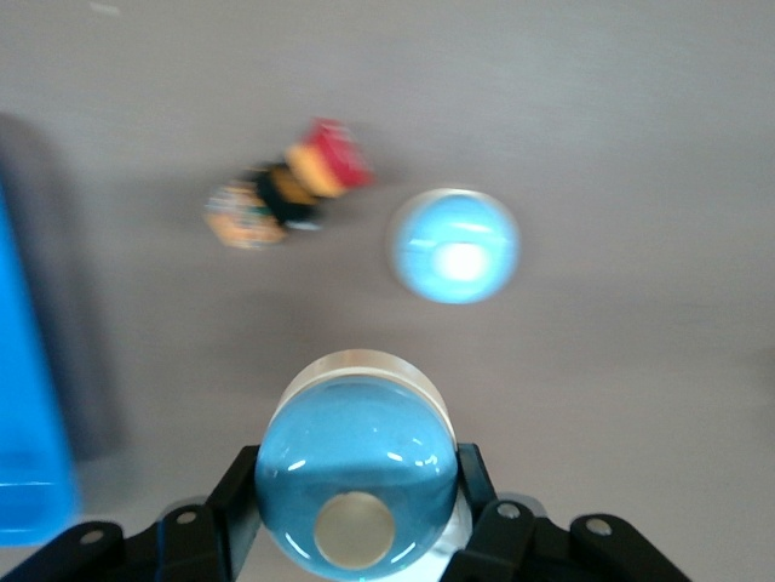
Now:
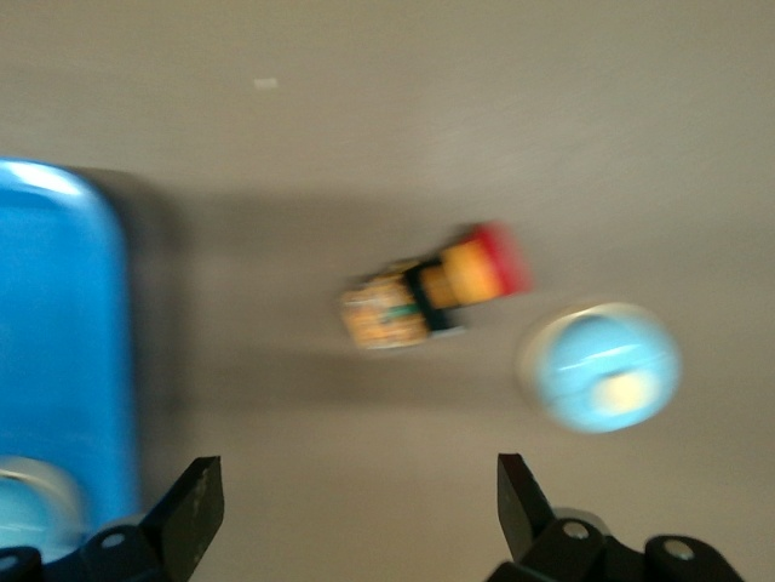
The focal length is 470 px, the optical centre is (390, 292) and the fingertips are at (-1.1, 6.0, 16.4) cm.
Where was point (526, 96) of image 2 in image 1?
out of view
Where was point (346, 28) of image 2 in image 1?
out of view
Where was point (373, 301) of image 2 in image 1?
[229, 202]
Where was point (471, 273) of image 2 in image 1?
[316, 165]
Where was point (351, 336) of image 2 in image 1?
[218, 239]
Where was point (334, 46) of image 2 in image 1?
out of view
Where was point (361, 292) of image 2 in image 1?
[216, 195]
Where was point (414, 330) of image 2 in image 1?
[273, 228]
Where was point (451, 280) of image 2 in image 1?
[297, 174]
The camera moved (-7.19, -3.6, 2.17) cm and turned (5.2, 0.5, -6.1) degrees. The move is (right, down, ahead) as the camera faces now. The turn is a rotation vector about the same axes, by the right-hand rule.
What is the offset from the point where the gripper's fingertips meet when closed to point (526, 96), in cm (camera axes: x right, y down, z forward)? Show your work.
Match in image 1: out of view, so can't triangulate
Depth ≈ 22.2 cm
Right of the camera ≈ 6.5 cm
Down from the camera ≈ -9.4 cm
From the fingertips = (right, down, depth) − fingertips = (6.5, -9.4, 22.2) − (-1.1, 6.0, 16.4) = (7.6, -15.4, 5.8) cm
If I closed now, would that point be between the fingertips? no
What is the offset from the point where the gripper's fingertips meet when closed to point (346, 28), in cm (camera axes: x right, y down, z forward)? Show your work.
Match in image 1: out of view, so can't triangulate
Depth ≈ 21.8 cm
Right of the camera ≈ -2.0 cm
Down from the camera ≈ -12.4 cm
From the fingertips = (right, down, depth) − fingertips = (-2.0, -12.4, 21.8) − (-1.1, 6.0, 16.4) = (-0.9, -18.4, 5.4) cm
If I closed now, would that point be between the fingertips? no
